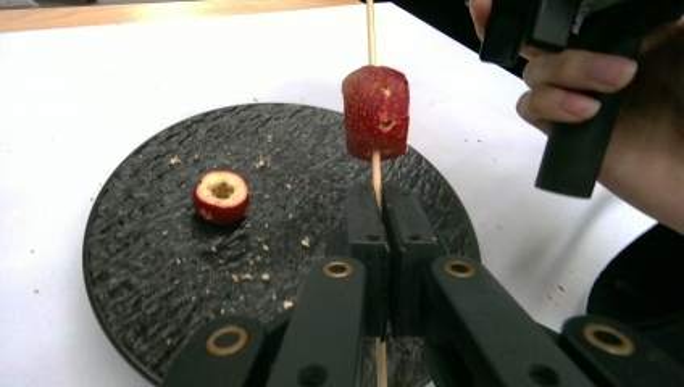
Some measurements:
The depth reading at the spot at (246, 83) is 0.314 m.
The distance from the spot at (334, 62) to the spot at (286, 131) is 0.161 m.
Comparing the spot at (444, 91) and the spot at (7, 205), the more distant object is the spot at (444, 91).
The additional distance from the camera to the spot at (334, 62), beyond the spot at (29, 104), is 0.139 m.
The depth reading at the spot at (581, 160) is 0.149 m.
